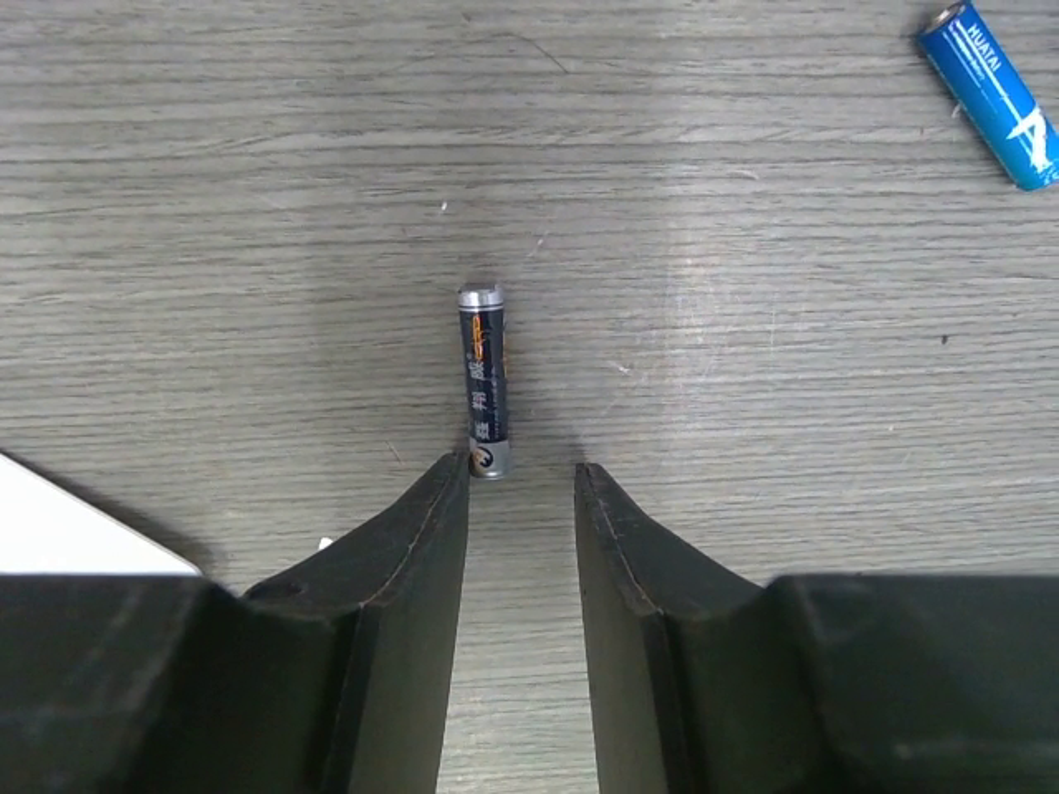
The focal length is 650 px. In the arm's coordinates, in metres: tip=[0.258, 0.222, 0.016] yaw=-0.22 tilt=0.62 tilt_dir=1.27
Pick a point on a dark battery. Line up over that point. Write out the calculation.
Dark battery: at (482, 382)
Where the gripper would land: (519, 468)
Gap right in the picture ≈ -0.008 m
Gap up in the picture ≈ 0.023 m
Picture right, in the arm's axes = (cos(yaw), sin(yaw)) = (cos(-0.22), sin(-0.22)) = (0.976, -0.218)
Picture up, in the arm's axes = (-sin(yaw), cos(yaw)) = (0.218, 0.976)
Move = gap right * picture right + gap up * picture up = -0.008 * (0.976, -0.218) + 0.023 * (0.218, 0.976) = (-0.003, 0.024) m
Target = tip + move = (0.258, 0.222) + (-0.003, 0.024) = (0.255, 0.246) m
Distance to move = sqrt((-0.003)^2 + 0.024^2) = 0.024 m
Already lined up (within 0.02 m)? 0.024 >= 0.02, so no
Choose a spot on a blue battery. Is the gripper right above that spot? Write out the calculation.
Blue battery: at (993, 91)
Where the gripper would land: (519, 468)
Gap right in the picture ≈ 0.095 m
Gap up in the picture ≈ 0.083 m
Picture right, in the arm's axes = (cos(yaw), sin(yaw)) = (cos(-0.22), sin(-0.22)) = (0.976, -0.218)
Picture up, in the arm's axes = (-sin(yaw), cos(yaw)) = (0.218, 0.976)
Move = gap right * picture right + gap up * picture up = 0.095 * (0.976, -0.218) + 0.083 * (0.218, 0.976) = (0.111, 0.060) m
Target = tip + move = (0.258, 0.222) + (0.111, 0.060) = (0.369, 0.282) m
Distance to move = sqrt(0.111^2 + 0.060^2) = 0.126 m
Lined up (within 0.02 m)? 0.126 >= 0.02, so no
